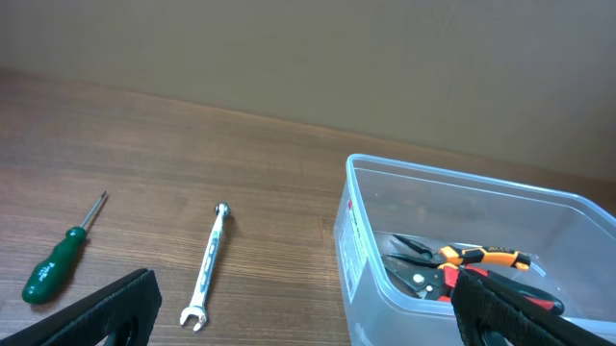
The left/right gap between the gripper fingers and the container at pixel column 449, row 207 measures 16.8 cm right.
In the photo, the green screwdriver is found to the left of the gripper.
The distance from the fingertips to the wrench is 19.2 cm.
Projected onto the approach axis, the distance from the fingertips to the green screwdriver comes to 11.1 cm.
The along-axis distance from the fingertips to the container works out to 24.6 cm.
